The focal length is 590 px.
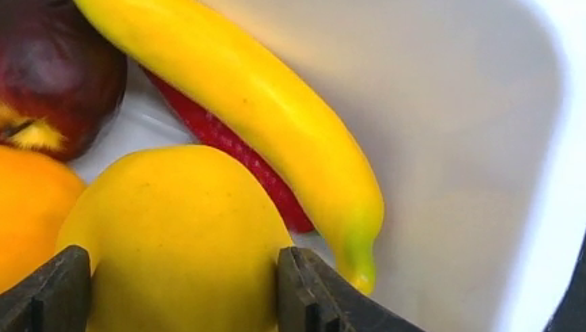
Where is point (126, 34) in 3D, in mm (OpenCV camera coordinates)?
(-66, -52, 227)

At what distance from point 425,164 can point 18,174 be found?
156mm

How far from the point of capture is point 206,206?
0.142 metres

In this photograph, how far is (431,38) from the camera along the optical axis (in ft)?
0.675

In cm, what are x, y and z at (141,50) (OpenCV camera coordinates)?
(-6.1, -4.6, 23.2)

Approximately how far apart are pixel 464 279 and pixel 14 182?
162 millimetres

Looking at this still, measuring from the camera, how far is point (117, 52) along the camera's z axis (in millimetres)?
239

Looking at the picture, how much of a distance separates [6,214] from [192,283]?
112 mm

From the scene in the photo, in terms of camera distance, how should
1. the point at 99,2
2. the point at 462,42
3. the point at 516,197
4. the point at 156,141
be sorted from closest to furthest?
the point at 516,197 → the point at 462,42 → the point at 99,2 → the point at 156,141

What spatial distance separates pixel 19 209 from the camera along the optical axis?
211 millimetres

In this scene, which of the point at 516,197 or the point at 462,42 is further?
the point at 462,42

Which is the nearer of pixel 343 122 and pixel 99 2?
pixel 99 2

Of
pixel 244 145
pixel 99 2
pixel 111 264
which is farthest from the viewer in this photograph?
pixel 244 145

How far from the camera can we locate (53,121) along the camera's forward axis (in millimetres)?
225

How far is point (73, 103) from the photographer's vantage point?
0.736 feet

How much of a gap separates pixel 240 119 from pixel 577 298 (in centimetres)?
20.8

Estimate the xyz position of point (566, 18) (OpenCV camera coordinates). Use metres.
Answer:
(0.077, -0.042, 0.179)

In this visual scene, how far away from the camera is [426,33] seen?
20.5 centimetres

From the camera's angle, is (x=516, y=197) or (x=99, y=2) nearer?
(x=516, y=197)

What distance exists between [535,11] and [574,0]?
12mm

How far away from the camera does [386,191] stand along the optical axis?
10.29 inches

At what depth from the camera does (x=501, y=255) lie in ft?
0.560
